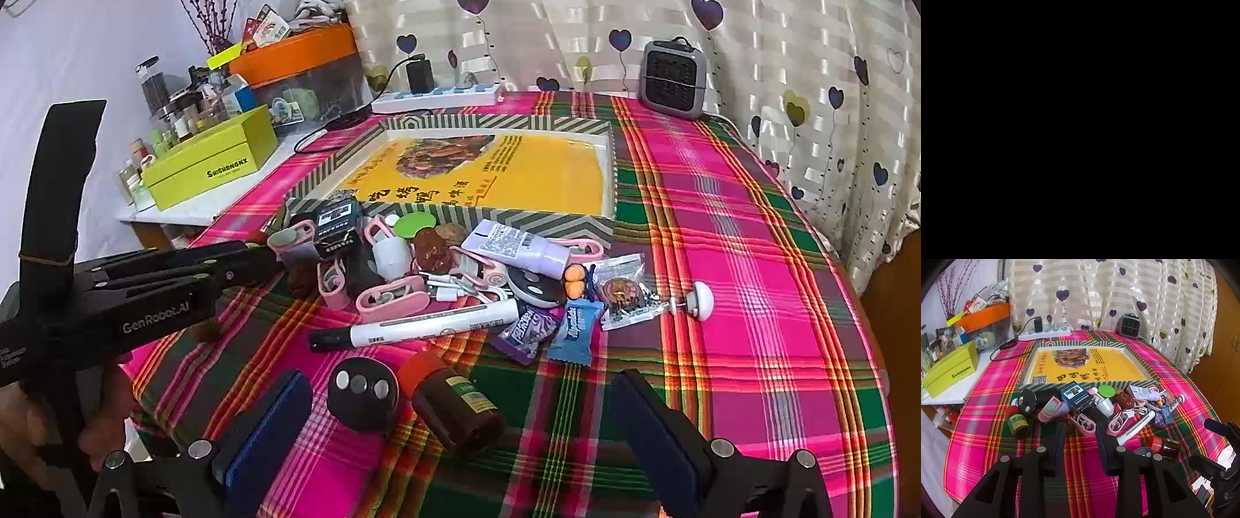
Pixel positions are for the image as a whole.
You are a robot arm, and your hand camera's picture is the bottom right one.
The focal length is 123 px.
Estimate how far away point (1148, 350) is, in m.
0.482
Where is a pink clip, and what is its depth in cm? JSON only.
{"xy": [1083, 425], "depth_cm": 19.3}
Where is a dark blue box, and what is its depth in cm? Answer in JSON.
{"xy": [1076, 398], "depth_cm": 18.7}
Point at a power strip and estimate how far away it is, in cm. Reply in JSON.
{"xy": [1044, 333], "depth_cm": 50.6}
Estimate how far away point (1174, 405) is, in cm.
22.5
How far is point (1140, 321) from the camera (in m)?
0.506
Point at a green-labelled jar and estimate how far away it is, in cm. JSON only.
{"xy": [1019, 424], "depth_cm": 16.5}
